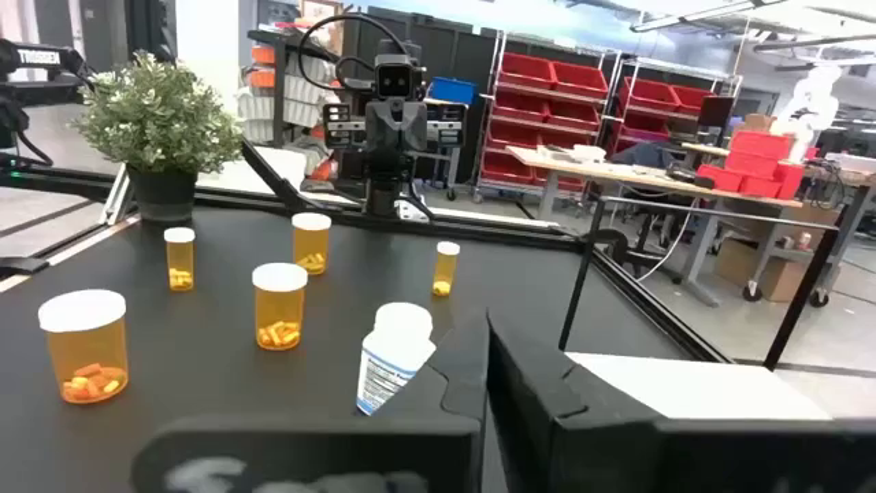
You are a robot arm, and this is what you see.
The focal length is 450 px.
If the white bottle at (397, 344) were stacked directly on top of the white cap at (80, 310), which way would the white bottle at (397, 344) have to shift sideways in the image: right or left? left
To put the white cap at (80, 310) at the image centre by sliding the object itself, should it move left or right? right
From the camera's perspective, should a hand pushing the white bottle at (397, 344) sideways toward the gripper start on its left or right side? left
